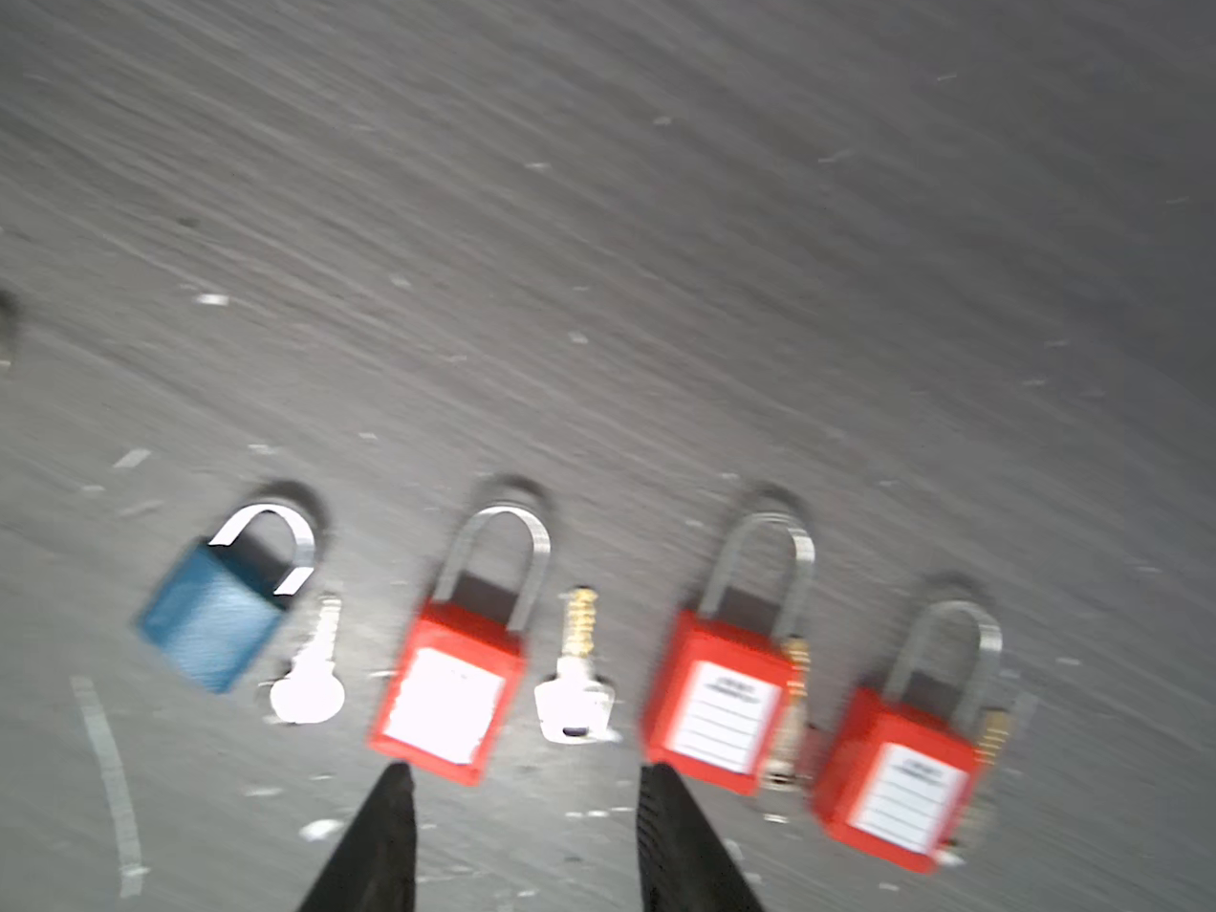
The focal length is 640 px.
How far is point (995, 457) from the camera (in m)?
0.224
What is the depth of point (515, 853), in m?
0.235
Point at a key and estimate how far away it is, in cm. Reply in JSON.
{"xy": [570, 698], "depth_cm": 22.7}
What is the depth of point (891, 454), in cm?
22.3
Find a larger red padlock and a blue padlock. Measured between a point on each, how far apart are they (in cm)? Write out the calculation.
Larger red padlock: pixel (717, 694), depth ≈ 20.9 cm
Blue padlock: pixel (213, 615), depth ≈ 20.7 cm
Offset across the image ≈ 16.4 cm
Depth offset = 20.9 - 20.7 = 0.2 cm
Total distance = √(offset across the image² + depth offset²) = √(16.4² + 0.2²) = 16.4 cm
